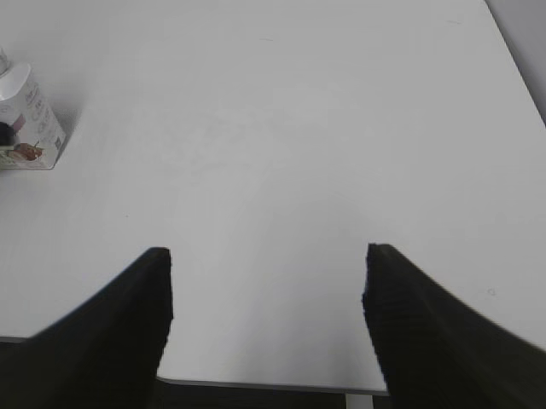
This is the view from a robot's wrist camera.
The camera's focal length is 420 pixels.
Q: the depth at pixel x=514, y=338?
1: 152 mm 2: 38 mm 3: 19 mm 4: 76 mm
A: 4
Q: What depth does the camera see pixel x=363, y=364 at?
1: 323 mm 2: 462 mm 3: 660 mm
A: 1
Q: What's nearer the camera in this picture, pixel x=252, y=152 or pixel x=135, y=313?
1: pixel x=252, y=152 2: pixel x=135, y=313
A: 2
Q: How far into the scene is pixel x=506, y=166, counting from the camera?
1: 646 mm 2: 446 mm
A: 2
Q: How do pixel x=502, y=205 and pixel x=121, y=312 compare, which is closer to the camera?
1: pixel x=121, y=312 2: pixel x=502, y=205
A: 1
Q: Please compute the straight-line distance between pixel x=252, y=152 and pixel x=363, y=364.
1: 237 mm 2: 360 mm
A: 1
